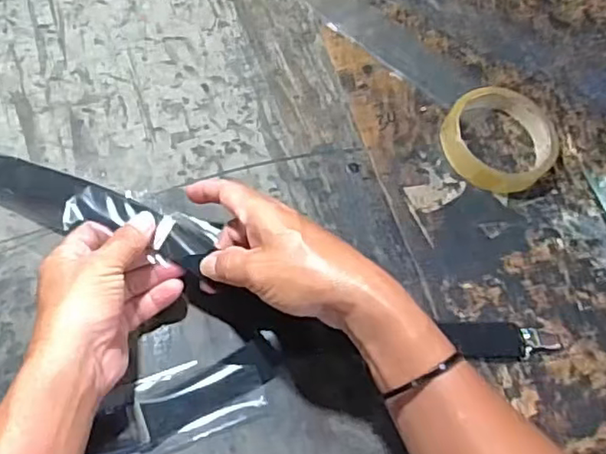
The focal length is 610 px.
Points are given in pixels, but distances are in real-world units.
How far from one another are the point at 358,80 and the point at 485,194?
0.490 feet

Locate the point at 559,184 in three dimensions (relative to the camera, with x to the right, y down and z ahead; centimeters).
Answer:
(21.2, -4.2, 56.0)

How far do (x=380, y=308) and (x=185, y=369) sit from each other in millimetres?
159

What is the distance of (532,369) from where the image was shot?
49.2 cm

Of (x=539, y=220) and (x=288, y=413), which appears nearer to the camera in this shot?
(x=288, y=413)

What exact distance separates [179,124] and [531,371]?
33.2 cm

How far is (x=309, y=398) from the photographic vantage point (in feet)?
1.505

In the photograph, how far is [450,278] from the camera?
20.06 inches

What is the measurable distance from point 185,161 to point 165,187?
3.0 centimetres

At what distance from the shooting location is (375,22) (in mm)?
605

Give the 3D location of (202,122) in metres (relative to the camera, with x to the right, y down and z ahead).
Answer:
(-0.091, -0.095, 0.526)

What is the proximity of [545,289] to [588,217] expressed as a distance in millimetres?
80

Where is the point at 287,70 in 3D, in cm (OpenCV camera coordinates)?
(-1.6, -14.9, 56.2)

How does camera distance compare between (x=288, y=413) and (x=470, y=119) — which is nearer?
(x=288, y=413)

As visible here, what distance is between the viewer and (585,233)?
0.542 m

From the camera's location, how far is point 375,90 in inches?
22.47

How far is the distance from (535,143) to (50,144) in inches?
16.60

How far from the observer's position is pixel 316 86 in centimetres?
56.0

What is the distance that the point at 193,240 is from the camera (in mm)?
440

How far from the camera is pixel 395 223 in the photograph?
20.48 inches
